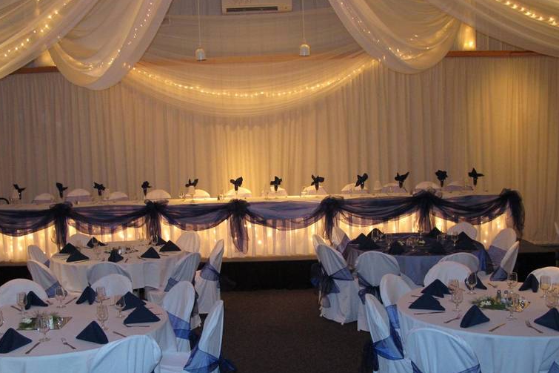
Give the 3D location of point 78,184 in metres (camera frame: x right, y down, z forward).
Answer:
(-3.73, -0.04, 11.00)

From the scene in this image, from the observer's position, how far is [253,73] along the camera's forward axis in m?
10.6

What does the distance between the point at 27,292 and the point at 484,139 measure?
866cm

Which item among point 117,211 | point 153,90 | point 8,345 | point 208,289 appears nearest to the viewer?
point 8,345

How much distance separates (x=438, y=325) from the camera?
3.90m

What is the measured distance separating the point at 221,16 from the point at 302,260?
4.11 metres

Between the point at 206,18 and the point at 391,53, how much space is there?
4752 mm

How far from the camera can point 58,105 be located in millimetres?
10840

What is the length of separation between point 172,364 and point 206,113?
6903mm

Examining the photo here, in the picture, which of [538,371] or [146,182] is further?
[146,182]

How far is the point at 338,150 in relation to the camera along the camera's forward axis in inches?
438

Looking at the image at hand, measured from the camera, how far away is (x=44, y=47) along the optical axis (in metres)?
4.39

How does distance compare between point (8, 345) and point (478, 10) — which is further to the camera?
point (478, 10)

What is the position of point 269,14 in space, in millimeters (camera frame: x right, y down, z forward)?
(-183, -2973, 10449)

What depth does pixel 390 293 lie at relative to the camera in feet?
15.2

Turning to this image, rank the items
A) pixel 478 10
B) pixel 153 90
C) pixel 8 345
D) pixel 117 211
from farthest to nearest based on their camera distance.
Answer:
pixel 153 90 → pixel 117 211 → pixel 478 10 → pixel 8 345

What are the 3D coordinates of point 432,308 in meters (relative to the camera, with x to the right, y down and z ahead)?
(1.04, 0.83, 4.15)

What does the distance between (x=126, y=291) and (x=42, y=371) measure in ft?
5.16

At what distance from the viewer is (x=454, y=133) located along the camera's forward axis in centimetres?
1104

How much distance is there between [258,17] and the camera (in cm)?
1046

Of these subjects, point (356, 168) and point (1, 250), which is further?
point (356, 168)

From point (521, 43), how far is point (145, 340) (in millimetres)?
3827

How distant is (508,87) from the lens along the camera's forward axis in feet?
35.9
